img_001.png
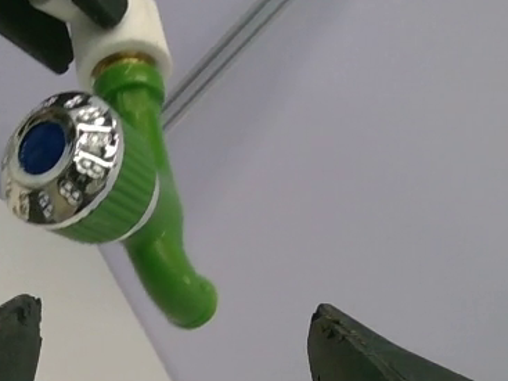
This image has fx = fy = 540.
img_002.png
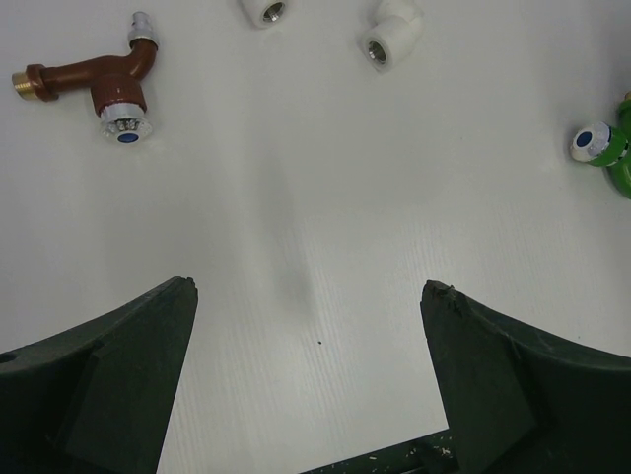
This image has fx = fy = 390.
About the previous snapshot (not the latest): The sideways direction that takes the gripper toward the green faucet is left.
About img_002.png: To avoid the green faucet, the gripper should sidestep left.
